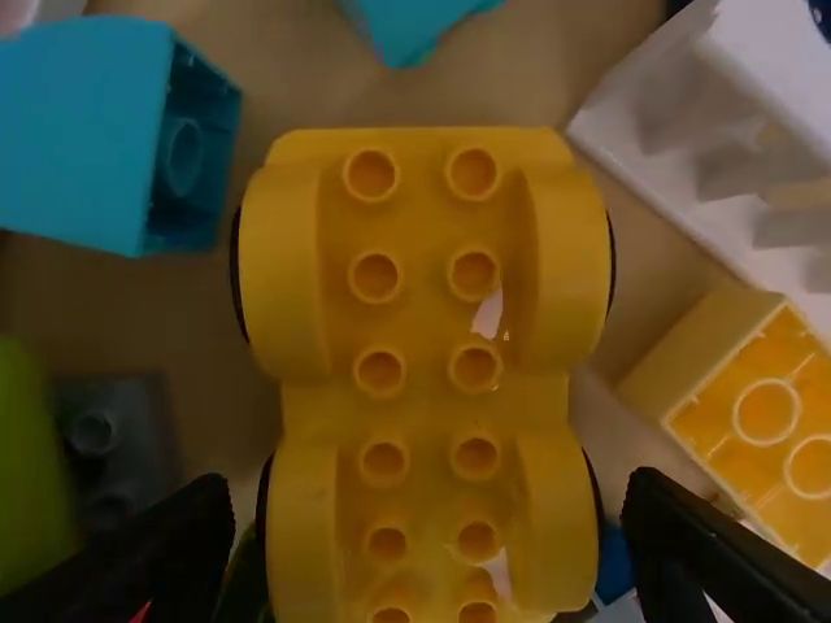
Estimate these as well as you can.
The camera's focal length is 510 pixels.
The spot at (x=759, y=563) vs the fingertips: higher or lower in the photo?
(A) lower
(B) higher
(A)
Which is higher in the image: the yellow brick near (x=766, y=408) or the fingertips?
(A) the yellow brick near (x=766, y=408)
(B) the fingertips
(A)
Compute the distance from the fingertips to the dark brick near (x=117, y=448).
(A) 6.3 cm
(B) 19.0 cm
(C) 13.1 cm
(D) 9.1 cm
(A)
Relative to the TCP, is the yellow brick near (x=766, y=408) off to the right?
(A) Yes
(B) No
(A)
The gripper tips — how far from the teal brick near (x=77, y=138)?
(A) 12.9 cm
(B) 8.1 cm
(B)
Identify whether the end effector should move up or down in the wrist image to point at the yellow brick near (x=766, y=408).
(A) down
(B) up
(B)
